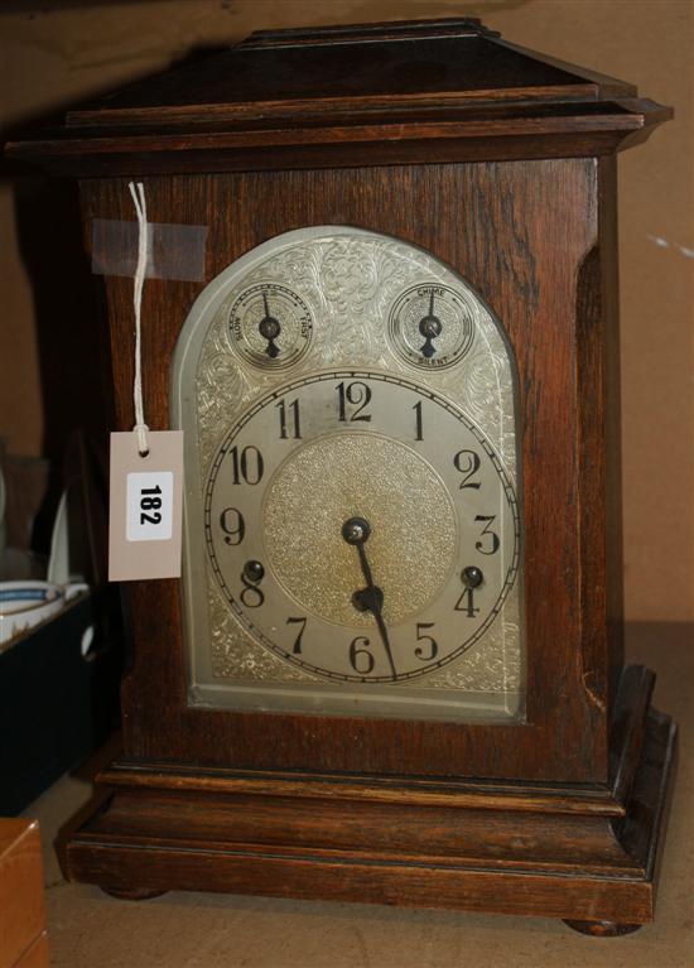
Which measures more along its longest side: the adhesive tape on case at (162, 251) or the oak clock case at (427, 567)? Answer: oak clock case
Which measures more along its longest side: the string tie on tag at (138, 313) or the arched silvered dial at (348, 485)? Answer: arched silvered dial
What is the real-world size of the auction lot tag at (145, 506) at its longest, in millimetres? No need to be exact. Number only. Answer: 69
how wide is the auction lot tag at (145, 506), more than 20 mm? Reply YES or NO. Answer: YES
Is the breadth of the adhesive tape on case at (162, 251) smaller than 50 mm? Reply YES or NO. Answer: YES
